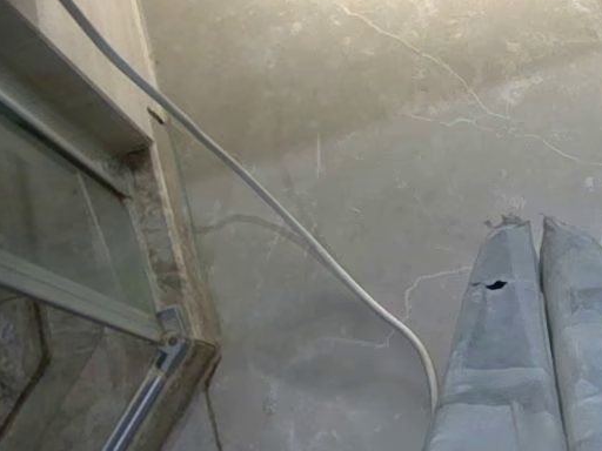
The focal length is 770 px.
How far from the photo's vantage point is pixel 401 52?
0.69m

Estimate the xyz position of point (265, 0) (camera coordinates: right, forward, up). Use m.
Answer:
(-0.028, 0.735, 0.206)

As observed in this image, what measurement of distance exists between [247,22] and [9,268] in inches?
14.88

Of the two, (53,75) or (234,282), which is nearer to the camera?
(53,75)

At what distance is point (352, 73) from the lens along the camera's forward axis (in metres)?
0.69

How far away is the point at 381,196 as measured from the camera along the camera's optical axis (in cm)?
64.7

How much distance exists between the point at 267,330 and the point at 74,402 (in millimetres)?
151

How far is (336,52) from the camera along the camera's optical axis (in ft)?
2.30

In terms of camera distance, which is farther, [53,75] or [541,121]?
[541,121]

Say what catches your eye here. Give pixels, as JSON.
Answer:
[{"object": "white cable", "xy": [246, 179]}]

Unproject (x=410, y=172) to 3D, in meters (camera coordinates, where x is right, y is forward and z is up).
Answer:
(0.096, 0.649, 0.045)

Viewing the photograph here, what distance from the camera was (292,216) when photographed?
65.9 centimetres

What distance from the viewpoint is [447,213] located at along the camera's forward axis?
62.9 centimetres

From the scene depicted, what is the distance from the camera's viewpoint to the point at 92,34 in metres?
0.59

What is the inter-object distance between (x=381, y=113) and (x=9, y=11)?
297 mm

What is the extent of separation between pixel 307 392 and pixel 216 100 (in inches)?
10.90

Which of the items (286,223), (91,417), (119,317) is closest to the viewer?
(119,317)

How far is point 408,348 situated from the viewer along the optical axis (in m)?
0.60
